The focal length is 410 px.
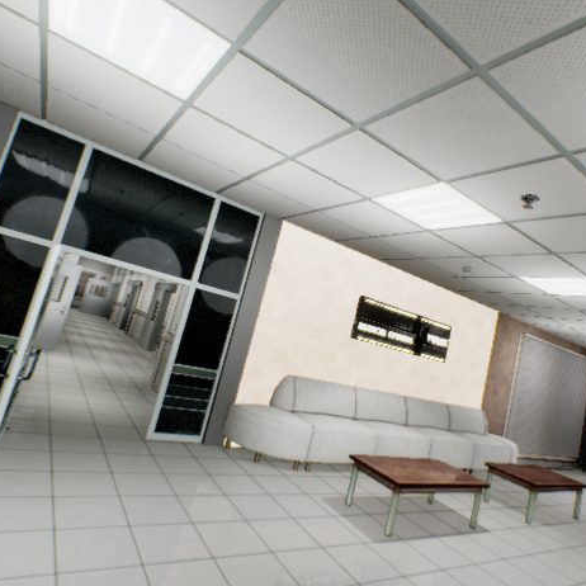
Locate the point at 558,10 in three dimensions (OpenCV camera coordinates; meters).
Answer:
(1.13, -1.20, 1.62)

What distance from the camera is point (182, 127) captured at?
3.77 m

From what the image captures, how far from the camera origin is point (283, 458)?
18.9 feet

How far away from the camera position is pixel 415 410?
731cm

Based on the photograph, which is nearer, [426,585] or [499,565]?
[426,585]

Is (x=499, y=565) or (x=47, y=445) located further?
(x=47, y=445)

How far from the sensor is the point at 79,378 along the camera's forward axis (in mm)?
7697

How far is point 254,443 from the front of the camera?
17.3 feet

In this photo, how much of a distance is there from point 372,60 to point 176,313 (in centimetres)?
693

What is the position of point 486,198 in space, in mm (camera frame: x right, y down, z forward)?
(1749, -854, 3523)

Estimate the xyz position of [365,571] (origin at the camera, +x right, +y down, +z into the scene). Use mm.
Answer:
(601, 2244, 3315)

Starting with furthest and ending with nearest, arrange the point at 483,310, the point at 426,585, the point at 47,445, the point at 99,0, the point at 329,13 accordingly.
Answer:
the point at 483,310 > the point at 47,445 > the point at 426,585 > the point at 99,0 > the point at 329,13

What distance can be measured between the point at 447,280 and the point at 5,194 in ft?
21.3

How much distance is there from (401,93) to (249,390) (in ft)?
14.9

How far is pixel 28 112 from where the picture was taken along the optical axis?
4426 millimetres

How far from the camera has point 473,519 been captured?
4.75 meters

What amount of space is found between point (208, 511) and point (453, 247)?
4088 mm

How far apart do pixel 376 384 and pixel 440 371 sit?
1.73 metres

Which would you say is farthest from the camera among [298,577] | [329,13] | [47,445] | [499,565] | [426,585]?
[47,445]

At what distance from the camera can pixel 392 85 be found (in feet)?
7.82

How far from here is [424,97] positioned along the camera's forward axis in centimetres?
242

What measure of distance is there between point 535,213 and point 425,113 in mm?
1742

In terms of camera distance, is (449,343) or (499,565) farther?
(449,343)
